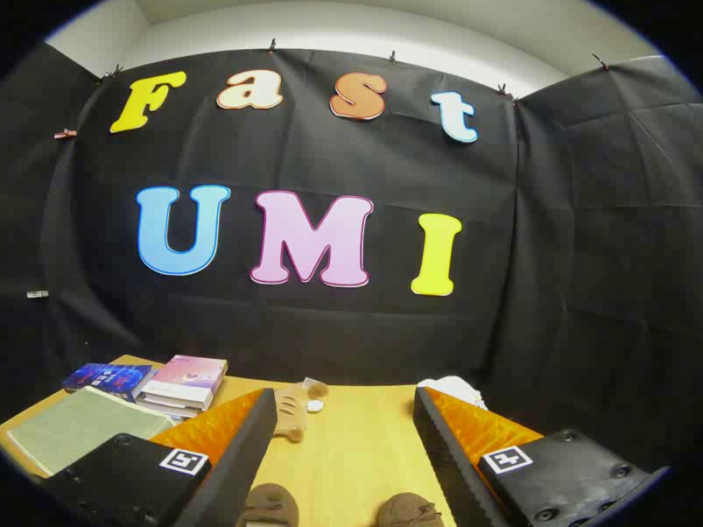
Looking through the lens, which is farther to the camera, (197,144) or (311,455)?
(197,144)

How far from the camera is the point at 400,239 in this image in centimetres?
90.5

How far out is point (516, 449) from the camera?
2.38 inches

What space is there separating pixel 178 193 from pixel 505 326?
4.205 ft

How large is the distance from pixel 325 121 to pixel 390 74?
38.4 centimetres

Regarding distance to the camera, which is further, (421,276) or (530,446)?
(421,276)

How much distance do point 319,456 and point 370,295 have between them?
571 mm

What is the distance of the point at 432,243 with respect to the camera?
92.5 cm

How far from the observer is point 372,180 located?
2.893ft

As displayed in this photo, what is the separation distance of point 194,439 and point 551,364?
41.88 inches

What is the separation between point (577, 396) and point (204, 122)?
5.357ft

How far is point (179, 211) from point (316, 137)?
51.2 centimetres

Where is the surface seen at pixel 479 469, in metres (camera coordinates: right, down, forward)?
(0.041, 0.074, 0.061)

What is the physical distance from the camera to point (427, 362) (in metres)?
0.936

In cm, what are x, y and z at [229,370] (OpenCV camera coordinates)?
(-40.0, 40.0, 82.1)

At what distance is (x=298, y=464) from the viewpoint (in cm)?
39.5

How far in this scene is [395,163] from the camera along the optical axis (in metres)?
0.893

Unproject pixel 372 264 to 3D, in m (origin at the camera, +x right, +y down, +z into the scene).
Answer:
(0.065, 0.004, 0.891)

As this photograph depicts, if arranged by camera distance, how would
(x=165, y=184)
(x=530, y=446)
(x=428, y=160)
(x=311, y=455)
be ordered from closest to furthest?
(x=530, y=446) < (x=311, y=455) < (x=165, y=184) < (x=428, y=160)

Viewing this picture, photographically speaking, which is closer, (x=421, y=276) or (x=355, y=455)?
(x=355, y=455)

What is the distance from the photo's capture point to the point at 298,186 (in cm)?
84.3

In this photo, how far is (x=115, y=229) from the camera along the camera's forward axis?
0.742 meters

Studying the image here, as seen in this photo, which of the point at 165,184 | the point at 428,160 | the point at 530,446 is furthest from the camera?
the point at 428,160
